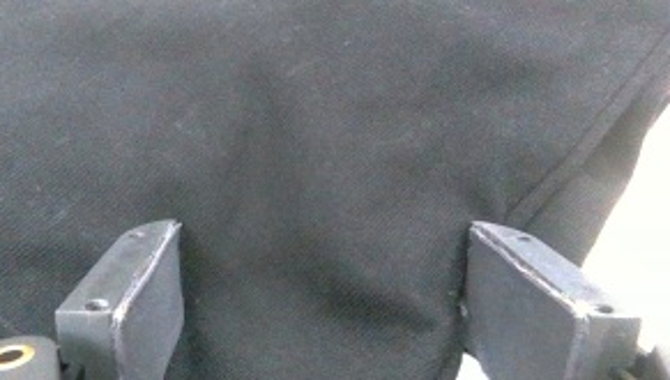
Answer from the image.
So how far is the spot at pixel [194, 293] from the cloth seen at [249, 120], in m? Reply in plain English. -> Approximately 0.054 meters.
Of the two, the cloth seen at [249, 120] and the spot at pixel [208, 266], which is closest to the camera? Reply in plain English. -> The spot at pixel [208, 266], I think.
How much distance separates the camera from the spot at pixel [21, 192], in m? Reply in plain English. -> 0.117 meters from the camera.
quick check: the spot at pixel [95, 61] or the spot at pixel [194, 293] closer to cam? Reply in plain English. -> the spot at pixel [194, 293]
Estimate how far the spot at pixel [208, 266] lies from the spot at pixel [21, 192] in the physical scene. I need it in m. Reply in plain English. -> The distance is about 0.050 meters.
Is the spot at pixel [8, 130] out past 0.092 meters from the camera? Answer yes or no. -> yes
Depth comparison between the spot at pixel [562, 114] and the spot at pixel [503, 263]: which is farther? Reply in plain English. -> The spot at pixel [562, 114] is further.
